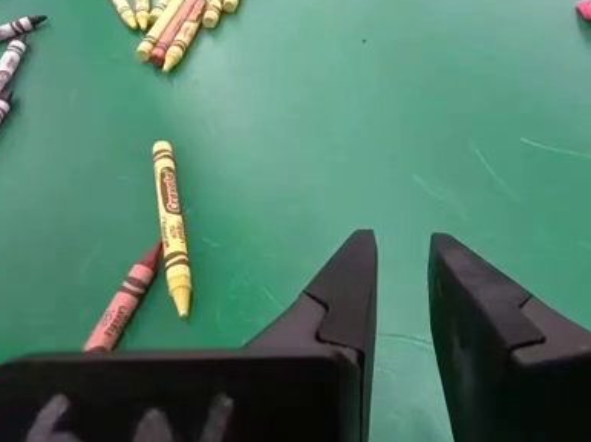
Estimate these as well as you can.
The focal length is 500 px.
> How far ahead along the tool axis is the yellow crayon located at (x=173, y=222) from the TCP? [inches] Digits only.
3.7
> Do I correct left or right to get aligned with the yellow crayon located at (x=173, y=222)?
left
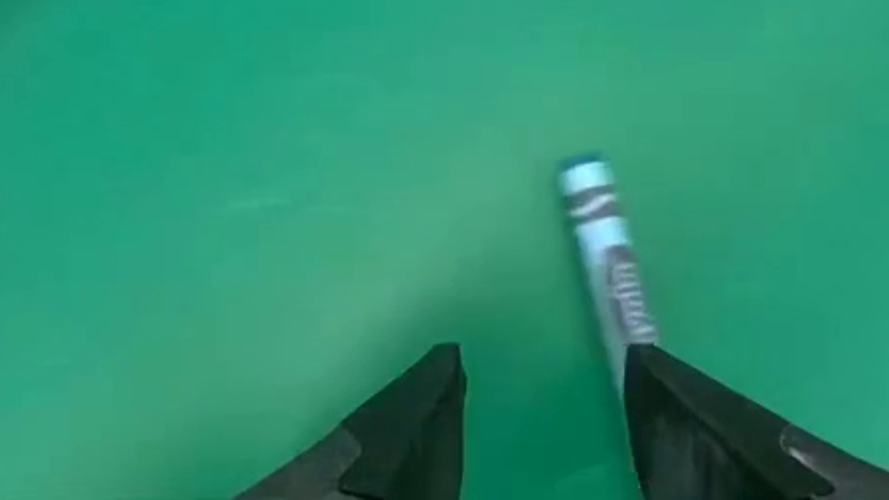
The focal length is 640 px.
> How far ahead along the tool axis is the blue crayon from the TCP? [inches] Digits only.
0.9
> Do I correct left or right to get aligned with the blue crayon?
right
